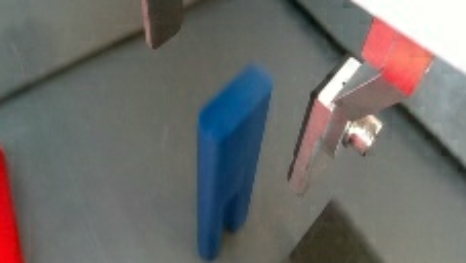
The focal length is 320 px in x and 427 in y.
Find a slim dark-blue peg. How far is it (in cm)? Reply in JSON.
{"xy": [230, 161], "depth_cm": 15.3}
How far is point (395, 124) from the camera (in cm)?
27.1
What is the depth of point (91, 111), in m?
0.269
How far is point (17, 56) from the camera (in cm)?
26.4
